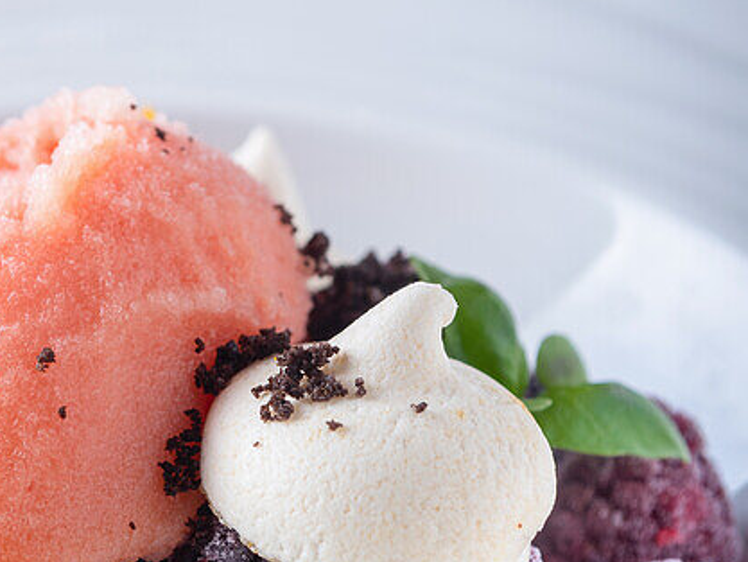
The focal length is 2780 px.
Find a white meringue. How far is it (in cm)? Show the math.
Location: (388, 467)
Opposite edges: (205, 444), (553, 487)
Size in pixels = √((553 - 205)² + (487 - 444)²) = 351 px
True size ≈ 2.7 cm
Depth = focal length × true size / size in pixels = 2780 × 2.7 / 351 = 21.4 cm
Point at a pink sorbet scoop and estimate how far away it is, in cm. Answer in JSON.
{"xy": [52, 356], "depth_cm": 22.8}
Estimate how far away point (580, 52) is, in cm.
30.0
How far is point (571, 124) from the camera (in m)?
0.29
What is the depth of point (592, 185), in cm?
28.8
